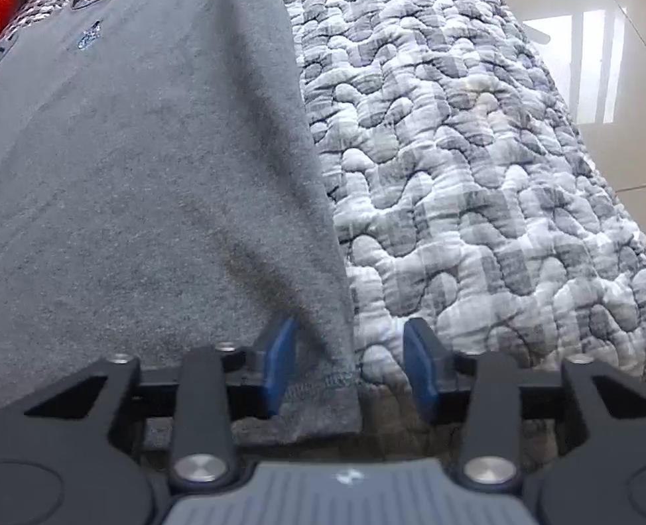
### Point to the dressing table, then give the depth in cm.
I don't see a dressing table.

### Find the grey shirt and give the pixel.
(111, 166)

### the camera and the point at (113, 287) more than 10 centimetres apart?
yep

